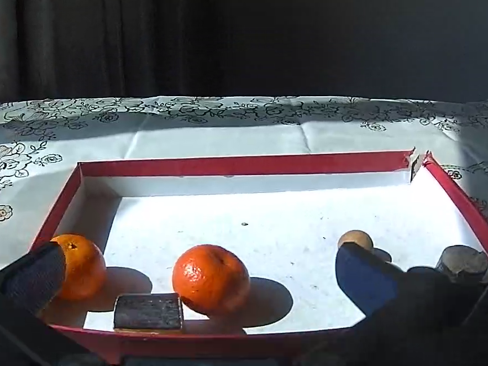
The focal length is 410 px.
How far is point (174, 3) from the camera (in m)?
1.14
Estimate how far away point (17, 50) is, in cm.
68.0
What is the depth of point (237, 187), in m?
0.35
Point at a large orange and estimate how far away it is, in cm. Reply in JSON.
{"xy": [211, 280], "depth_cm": 21.7}
